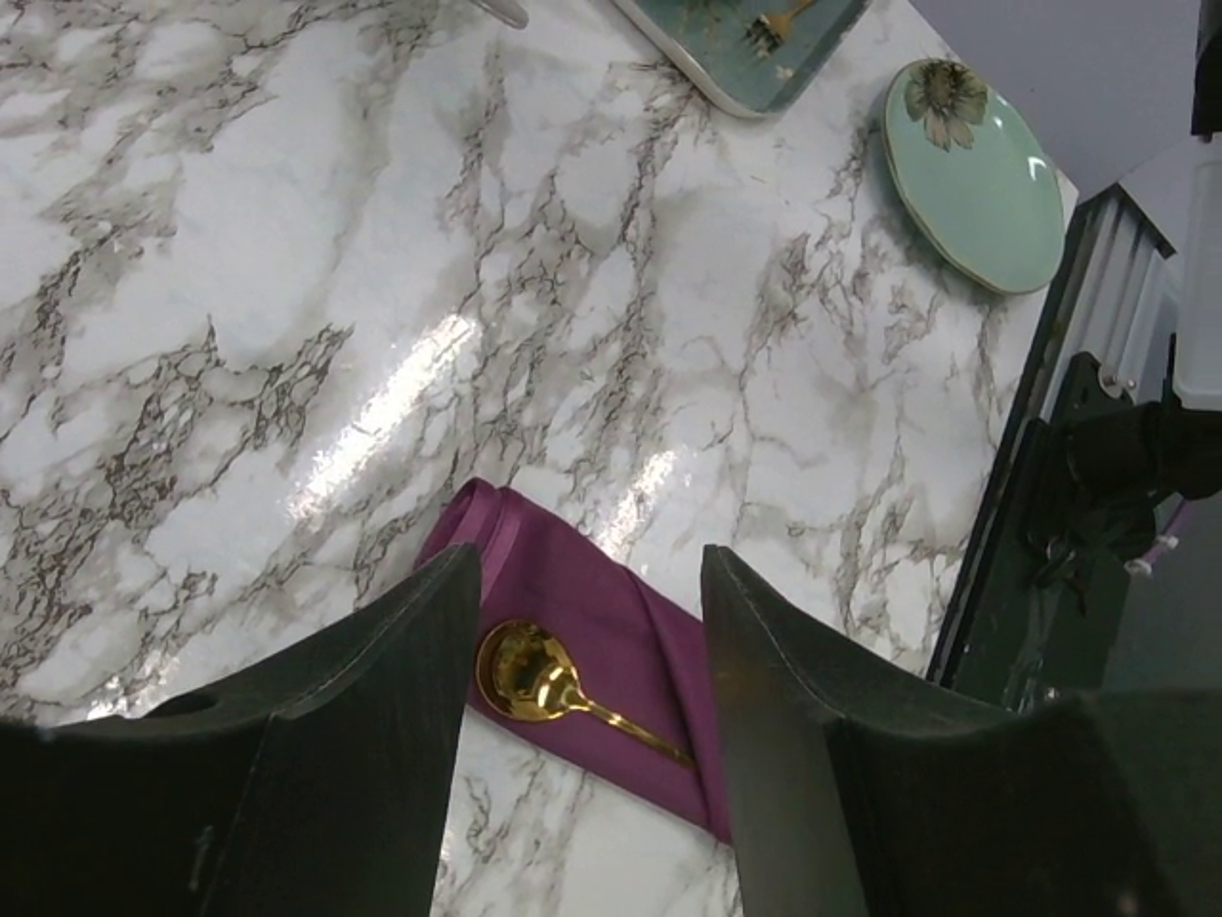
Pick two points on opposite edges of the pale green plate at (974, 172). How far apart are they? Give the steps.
True size ≈ 19.7 cm
Edge pixels: (905, 67), (1042, 286)
Apparent size = √((1042 − 905)² + (286 − 67)²) = 258 px
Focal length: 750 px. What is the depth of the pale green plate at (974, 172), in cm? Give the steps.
Distance from the camera = focal length × true size ÷ apparent size = 750 × 19.7 ÷ 258 = 57.3 cm
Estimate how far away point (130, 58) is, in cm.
32.7
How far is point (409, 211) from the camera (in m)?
0.37
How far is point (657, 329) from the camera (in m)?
0.42
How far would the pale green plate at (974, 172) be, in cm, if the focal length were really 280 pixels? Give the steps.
Distance from the camera = focal length × true size ÷ apparent size = 280 × 19.7 ÷ 258 = 21.4 cm
